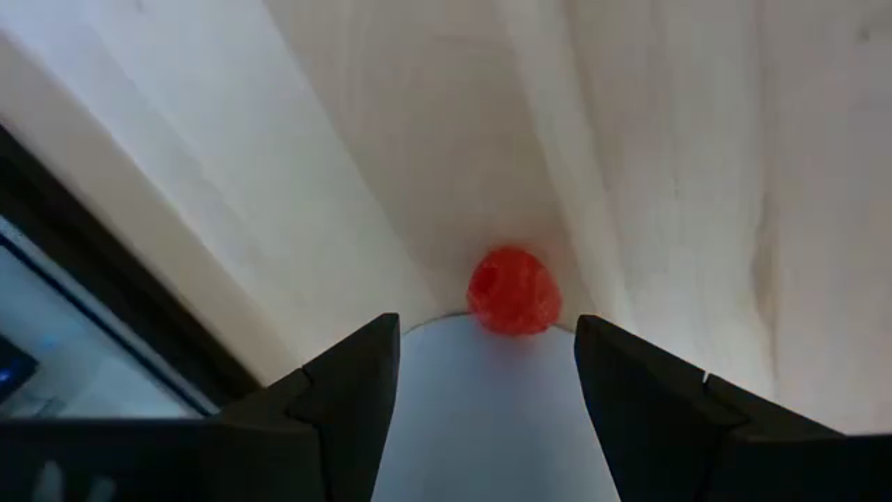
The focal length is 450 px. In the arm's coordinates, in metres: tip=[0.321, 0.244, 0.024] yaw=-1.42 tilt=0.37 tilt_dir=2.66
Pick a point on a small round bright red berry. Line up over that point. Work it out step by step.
Small round bright red berry: pixel (514, 292)
Spot straight below the gripper: (500, 293)
Gap right in the picture ≈ 0.004 m
Gap up in the picture ≈ 0.000 m
Picture right, in the arm's axes = (cos(yaw), sin(yaw)) = (cos(-1.42), sin(-1.42)) = (0.150, -0.989)
Picture up, in the arm's axes = (-sin(yaw), cos(yaw)) = (0.989, 0.150)
Move = gap right × picture right + gap up × picture up = 0.004 × (0.150, -0.989) + 0.000 × (0.989, 0.150) = (0.001, -0.004) m
Target = tip + move = (0.321, 0.244) + (0.001, -0.004) = (0.322, 0.240) m
Length of the move = √(0.001² + (-0.004)²) = 0.004 m
Lined up to begin with (within 0.02 m)? 0.004 < 0.02, so yes
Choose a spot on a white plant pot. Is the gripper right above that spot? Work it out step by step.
White plant pot: pixel (480, 405)
Spot straight below the gripper: (500, 293)
Gap right in the picture ≈ -0.001 m
Gap up in the picture ≈ -0.025 m
Picture right, in the arm's axes = (cos(yaw), sin(yaw)) = (cos(-1.42), sin(-1.42)) = (0.150, -0.989)
Picture up, in the arm's axes = (-sin(yaw), cos(yaw)) = (0.989, 0.150)
Move = gap right × picture right + gap up × picture up = -0.001 × (0.150, -0.989) + (-0.025) × (0.989, 0.150) = (-0.025, -0.003) m
Target = tip + move = (0.321, 0.244) + (-0.025, -0.003) = (0.296, 0.241) m
Length of the move = √((-0.025)² + (-0.003)²) = 0.025 m
Lined up (within 0.02 m)? 0.025 ≥ 0.02, so no
